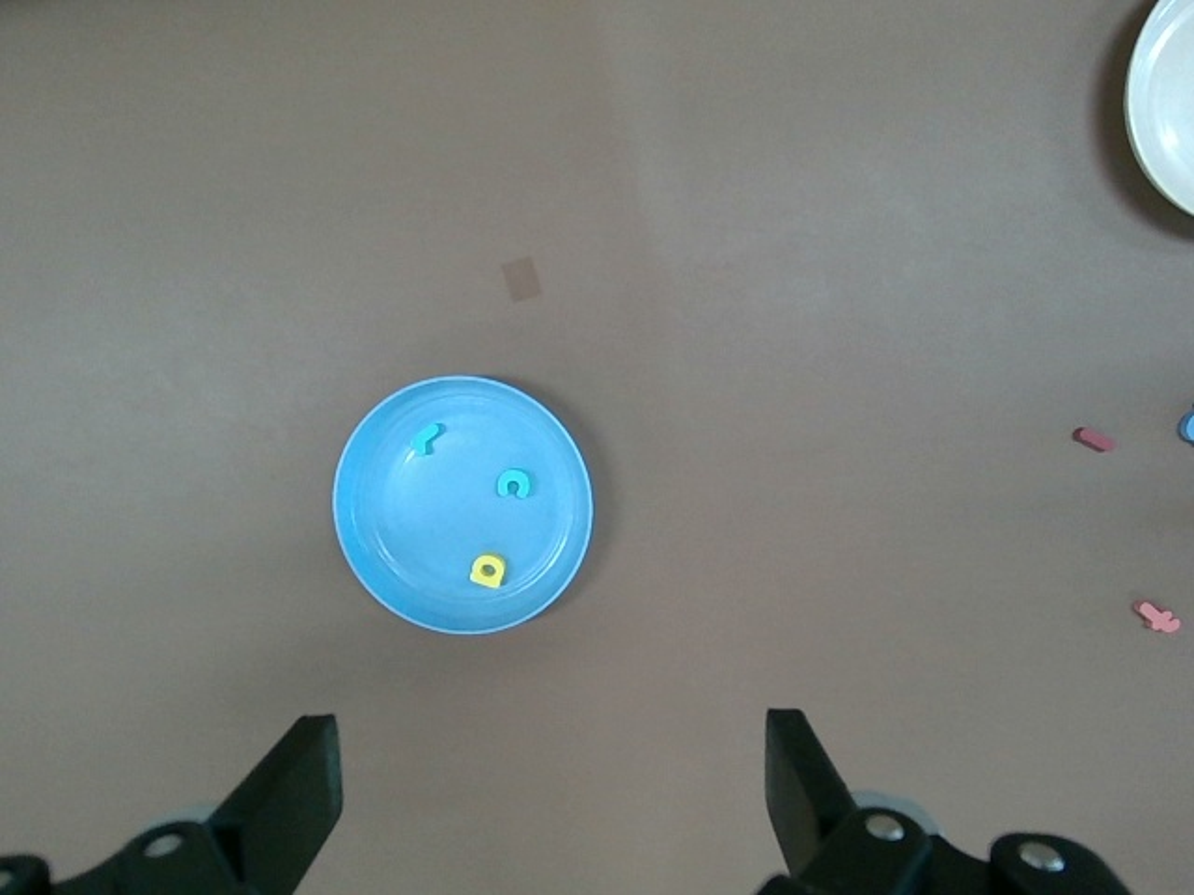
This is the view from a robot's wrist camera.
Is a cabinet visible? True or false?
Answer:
False
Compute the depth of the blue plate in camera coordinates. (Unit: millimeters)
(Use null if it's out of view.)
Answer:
564
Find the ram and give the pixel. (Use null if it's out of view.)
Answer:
null
